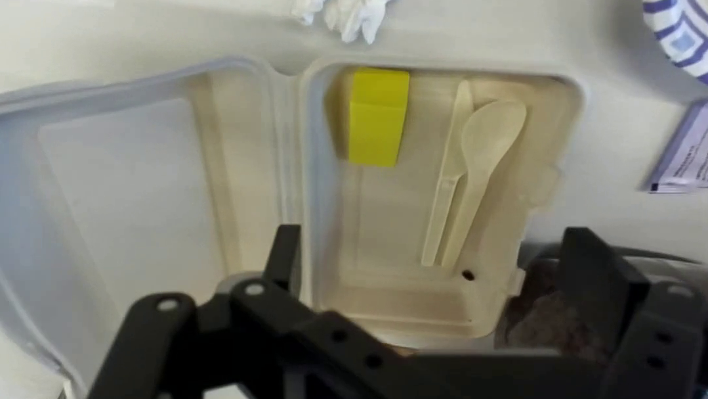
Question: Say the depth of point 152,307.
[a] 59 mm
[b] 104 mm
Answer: b

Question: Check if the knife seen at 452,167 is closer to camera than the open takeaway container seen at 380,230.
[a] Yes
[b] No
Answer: a

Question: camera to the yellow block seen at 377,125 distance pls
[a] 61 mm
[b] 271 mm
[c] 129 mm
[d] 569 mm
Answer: b

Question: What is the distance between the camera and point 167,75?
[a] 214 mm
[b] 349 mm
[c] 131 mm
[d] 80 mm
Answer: a

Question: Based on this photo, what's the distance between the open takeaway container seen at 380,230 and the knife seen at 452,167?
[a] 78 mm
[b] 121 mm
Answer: a

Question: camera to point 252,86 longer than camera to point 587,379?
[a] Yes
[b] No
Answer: a

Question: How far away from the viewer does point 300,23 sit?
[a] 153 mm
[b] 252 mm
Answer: b

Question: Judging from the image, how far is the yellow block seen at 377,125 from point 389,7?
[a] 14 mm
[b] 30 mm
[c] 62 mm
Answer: c

